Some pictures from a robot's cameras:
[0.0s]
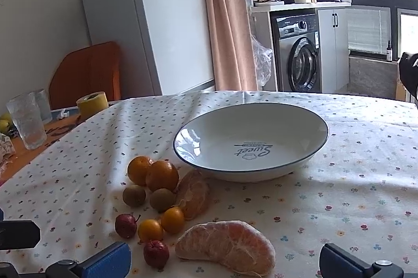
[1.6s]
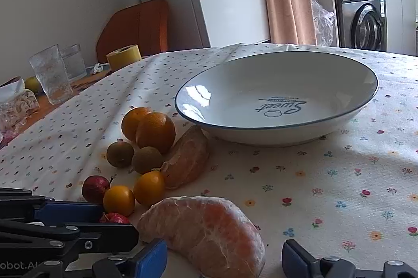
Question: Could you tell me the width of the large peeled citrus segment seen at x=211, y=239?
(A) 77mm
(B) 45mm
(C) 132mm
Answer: B

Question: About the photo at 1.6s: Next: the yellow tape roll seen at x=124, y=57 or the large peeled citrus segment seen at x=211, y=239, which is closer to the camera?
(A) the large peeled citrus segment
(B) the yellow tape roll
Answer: A

